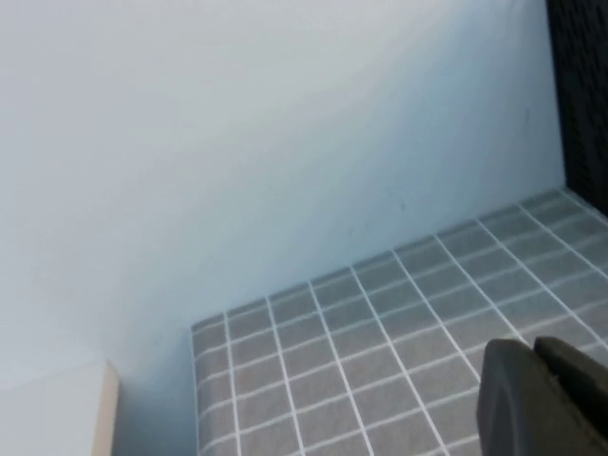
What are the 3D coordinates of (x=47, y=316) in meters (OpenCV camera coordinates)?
(-0.275, 0.092, 0.610)

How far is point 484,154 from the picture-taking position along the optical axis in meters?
0.60

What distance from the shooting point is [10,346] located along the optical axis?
2.033 feet

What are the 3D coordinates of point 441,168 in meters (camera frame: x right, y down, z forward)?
(0.143, -0.065, 0.602)

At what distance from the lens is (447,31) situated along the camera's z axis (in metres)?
0.54

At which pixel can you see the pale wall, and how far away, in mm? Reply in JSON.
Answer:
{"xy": [238, 123], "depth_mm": 544}

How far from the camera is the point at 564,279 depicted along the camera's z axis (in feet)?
1.68

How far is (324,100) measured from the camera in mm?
547

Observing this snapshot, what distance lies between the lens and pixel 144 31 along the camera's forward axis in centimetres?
49.3

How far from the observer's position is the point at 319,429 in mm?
460

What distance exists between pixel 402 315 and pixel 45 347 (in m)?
0.39

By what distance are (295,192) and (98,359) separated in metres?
0.29

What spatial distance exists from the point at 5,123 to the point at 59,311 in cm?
20.6

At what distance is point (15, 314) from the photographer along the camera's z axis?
60.3 centimetres

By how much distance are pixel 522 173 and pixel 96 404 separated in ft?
1.67
